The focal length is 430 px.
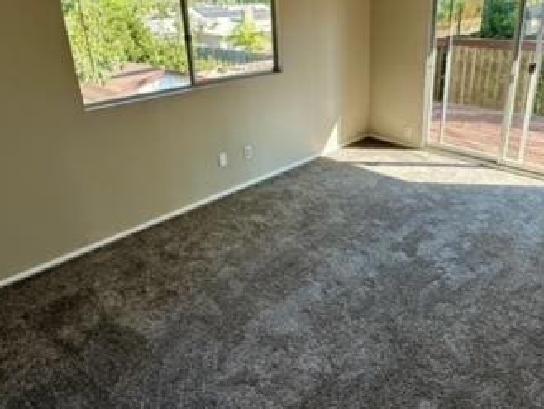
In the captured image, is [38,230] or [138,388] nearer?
[138,388]

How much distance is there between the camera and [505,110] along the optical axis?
3.66m

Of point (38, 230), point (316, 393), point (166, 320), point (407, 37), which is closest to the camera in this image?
point (316, 393)

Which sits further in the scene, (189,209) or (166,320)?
(189,209)

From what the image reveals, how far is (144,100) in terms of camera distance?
3.08 m

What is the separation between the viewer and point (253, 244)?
305 cm

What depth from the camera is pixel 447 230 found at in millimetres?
2963

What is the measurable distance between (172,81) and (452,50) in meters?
2.71

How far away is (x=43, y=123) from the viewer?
2.71 metres

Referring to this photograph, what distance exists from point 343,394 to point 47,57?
240cm

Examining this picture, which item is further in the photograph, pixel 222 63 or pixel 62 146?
pixel 222 63

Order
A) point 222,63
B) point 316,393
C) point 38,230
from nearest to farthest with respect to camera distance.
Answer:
point 316,393 < point 38,230 < point 222,63

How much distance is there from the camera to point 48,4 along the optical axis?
2498 millimetres

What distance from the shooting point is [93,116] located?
2891 mm

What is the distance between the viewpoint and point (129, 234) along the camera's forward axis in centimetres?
330

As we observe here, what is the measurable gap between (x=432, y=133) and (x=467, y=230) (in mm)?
1765

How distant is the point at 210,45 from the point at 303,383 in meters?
2.50

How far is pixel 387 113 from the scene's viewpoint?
4.66 meters

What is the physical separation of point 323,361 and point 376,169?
7.82ft

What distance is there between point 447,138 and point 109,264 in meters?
3.40

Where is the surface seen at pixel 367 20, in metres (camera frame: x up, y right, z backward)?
(1.97, 1.03, -4.33)

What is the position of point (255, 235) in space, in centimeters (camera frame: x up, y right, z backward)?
(-20, -10, -315)

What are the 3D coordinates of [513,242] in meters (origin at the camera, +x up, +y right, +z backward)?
(-0.25, 1.63, -2.76)
